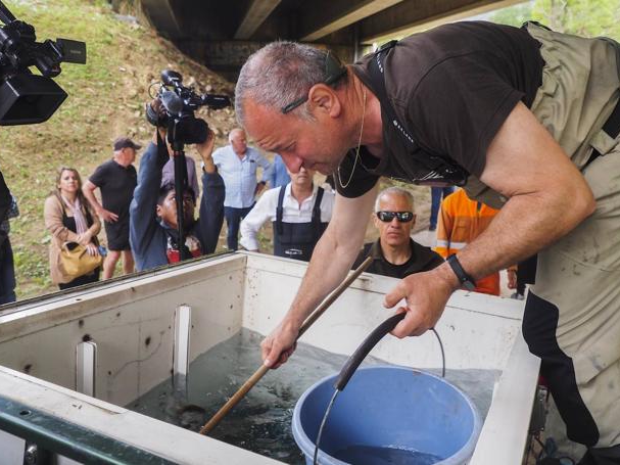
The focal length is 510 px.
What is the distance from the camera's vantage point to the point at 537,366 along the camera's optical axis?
56.5 inches

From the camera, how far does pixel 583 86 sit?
1.28 m

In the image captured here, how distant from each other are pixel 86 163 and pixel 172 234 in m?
5.64

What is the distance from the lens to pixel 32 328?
62.5 inches

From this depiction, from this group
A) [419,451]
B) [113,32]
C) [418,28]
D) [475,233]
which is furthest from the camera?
[113,32]

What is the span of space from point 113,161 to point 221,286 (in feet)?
9.29

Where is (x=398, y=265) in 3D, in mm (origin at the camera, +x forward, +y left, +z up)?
(2995, -521, -192)

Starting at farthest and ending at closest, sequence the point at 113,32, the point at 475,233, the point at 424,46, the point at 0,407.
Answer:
the point at 113,32 > the point at 475,233 > the point at 424,46 > the point at 0,407

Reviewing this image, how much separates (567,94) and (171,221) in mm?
2842

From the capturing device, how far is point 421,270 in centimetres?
295

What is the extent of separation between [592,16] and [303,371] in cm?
1843

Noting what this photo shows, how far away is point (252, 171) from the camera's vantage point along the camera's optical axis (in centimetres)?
555

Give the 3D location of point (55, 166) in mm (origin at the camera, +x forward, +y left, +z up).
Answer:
(8142, 4094, 1069)

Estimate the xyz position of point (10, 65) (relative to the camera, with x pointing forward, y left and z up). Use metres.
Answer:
(1.61, 0.95, 0.53)

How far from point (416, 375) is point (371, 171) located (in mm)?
726

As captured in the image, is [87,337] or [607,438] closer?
[607,438]

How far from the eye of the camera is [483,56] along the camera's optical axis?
46.5 inches

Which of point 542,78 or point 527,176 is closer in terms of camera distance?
point 527,176

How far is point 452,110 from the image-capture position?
1122mm

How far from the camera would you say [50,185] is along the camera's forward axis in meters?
7.72

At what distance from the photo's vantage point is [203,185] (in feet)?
12.4

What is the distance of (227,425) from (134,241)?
6.36 feet

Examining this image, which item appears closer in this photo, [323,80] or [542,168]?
[542,168]
